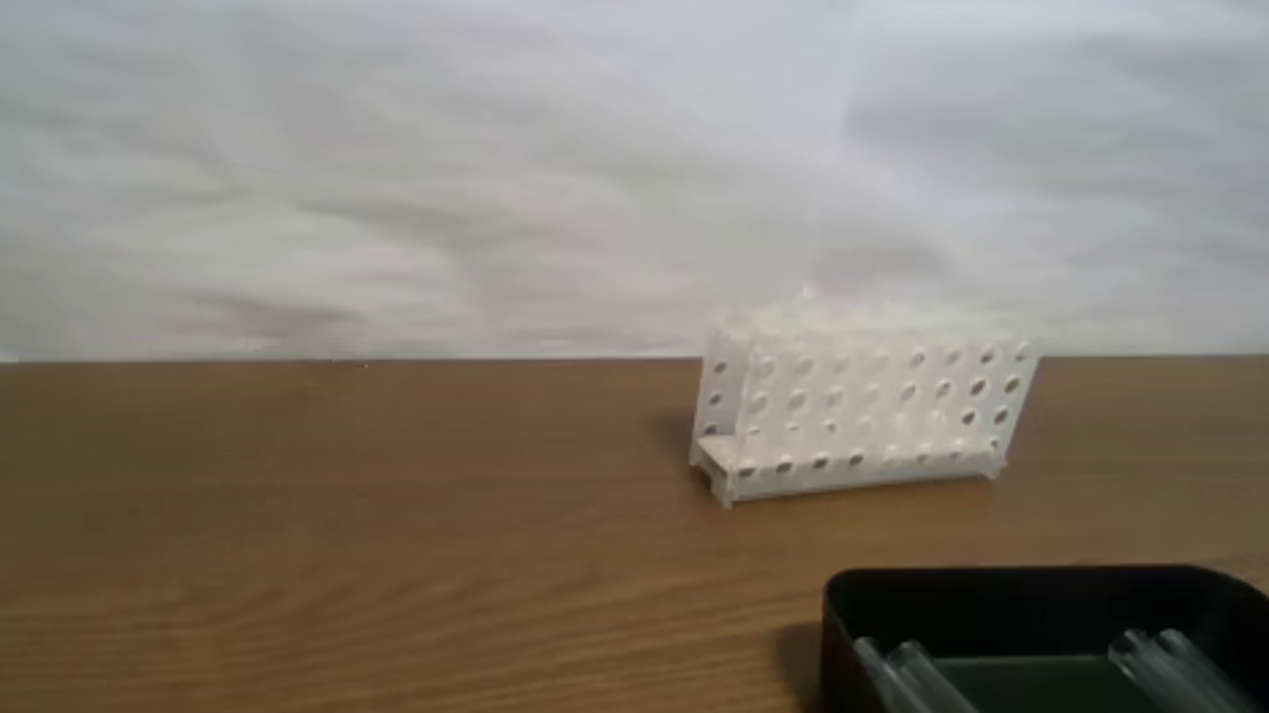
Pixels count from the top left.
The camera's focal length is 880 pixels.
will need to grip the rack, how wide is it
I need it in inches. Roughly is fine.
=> about 4 in
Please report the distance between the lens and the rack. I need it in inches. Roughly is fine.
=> about 18 in
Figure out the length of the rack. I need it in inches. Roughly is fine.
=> about 7 in
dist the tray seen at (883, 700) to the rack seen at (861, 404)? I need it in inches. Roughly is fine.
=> about 8 in
